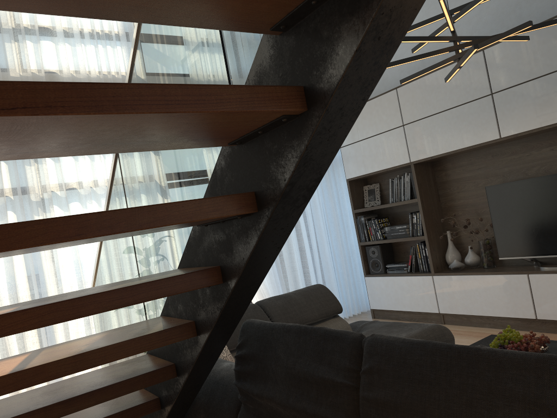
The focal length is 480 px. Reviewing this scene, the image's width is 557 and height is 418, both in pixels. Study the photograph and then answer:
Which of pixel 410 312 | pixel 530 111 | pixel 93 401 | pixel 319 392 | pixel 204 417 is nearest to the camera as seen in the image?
pixel 319 392

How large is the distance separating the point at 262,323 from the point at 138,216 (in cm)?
78

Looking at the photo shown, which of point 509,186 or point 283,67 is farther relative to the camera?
point 509,186

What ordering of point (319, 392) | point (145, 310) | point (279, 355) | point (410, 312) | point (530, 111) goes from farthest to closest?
point (410, 312) > point (530, 111) > point (145, 310) > point (279, 355) > point (319, 392)

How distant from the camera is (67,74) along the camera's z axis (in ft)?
14.7

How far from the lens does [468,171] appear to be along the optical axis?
4817mm

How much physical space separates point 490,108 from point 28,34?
4214mm

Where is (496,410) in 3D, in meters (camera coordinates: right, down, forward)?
(0.40, 0.37, 0.89)

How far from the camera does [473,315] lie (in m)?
4.62

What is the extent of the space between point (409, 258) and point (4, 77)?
4342 mm

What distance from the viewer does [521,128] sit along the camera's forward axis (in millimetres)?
3991

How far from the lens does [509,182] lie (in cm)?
448

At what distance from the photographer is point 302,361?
1393mm

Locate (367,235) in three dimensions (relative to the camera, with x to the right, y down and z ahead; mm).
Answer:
(1045, 316, 5666)

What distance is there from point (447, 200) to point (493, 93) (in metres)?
1.28

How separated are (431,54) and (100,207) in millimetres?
3192

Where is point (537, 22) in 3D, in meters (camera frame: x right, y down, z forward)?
(2.21, -1.59, 4.11)

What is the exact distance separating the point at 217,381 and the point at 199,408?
0.52ft

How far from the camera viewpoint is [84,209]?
442 cm

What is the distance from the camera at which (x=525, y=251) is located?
4307 millimetres

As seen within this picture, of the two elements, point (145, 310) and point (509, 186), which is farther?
point (509, 186)

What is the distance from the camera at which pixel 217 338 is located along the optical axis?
5.09ft

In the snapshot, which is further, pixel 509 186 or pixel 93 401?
pixel 509 186
